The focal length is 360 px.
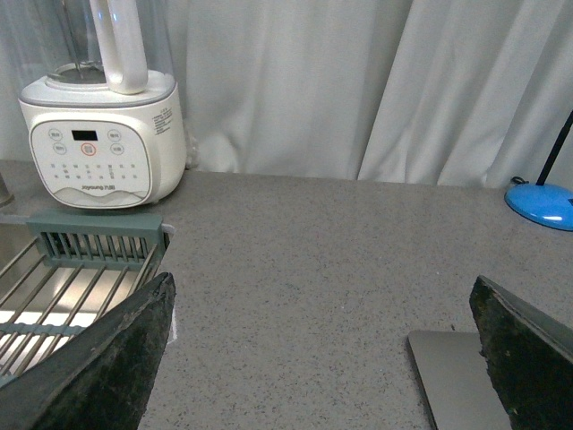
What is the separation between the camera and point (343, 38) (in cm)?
55.3

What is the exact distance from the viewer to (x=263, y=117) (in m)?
0.645

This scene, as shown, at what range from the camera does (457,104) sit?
631mm

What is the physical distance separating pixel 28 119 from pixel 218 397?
1.425ft

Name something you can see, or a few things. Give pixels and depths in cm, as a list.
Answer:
- grey drying rack (81, 270): 55.0 cm

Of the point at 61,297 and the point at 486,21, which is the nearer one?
the point at 61,297

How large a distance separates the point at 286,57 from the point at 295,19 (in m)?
0.058

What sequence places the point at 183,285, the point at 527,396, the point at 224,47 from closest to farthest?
the point at 527,396 < the point at 183,285 < the point at 224,47

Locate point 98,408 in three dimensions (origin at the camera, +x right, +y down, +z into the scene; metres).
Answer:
(-0.035, 0.035, 0.066)

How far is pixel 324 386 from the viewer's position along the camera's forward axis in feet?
1.112

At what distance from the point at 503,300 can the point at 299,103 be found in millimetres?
577

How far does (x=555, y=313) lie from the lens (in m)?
0.435

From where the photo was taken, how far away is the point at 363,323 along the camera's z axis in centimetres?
40.5

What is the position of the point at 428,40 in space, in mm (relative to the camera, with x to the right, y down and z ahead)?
(227, -286, 565)

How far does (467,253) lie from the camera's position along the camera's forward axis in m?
0.527

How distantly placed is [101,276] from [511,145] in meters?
0.754

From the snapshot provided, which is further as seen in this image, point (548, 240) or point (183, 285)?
point (548, 240)

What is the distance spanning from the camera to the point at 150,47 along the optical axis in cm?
57.9
